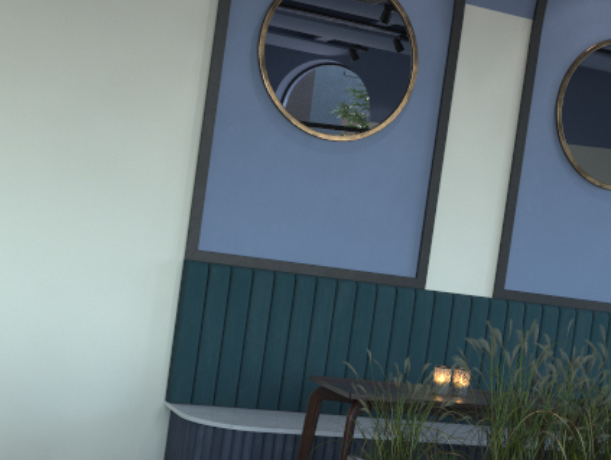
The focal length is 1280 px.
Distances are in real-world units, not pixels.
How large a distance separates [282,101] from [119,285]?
3.97 ft

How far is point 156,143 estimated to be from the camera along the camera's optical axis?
633 cm

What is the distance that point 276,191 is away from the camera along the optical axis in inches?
257

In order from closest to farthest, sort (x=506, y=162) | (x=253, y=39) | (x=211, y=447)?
(x=211, y=447), (x=253, y=39), (x=506, y=162)

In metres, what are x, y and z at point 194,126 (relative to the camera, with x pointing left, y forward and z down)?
(0.53, 6.38, -0.50)

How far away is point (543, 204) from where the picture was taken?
23.1 feet

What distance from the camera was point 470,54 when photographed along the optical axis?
6.85 meters

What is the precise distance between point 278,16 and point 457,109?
3.55 ft

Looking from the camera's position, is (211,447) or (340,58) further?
(340,58)

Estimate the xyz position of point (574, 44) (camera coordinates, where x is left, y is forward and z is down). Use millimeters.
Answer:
(-1487, 7056, -1034)

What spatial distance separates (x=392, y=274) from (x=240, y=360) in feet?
3.08

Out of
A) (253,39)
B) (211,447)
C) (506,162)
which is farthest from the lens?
(506,162)

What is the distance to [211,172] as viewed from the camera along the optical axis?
642 cm

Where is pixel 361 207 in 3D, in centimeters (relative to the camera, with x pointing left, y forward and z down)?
(-29, 669, -12)

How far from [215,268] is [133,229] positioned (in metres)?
0.43

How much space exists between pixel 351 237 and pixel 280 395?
2.92 ft

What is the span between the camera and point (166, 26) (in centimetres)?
632

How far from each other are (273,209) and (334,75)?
0.74 metres

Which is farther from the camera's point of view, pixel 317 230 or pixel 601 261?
pixel 601 261

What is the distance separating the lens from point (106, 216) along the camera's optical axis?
6.27 metres

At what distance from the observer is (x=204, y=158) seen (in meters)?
6.38

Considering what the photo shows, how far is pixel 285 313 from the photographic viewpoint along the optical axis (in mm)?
6502

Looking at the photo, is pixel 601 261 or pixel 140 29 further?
pixel 601 261
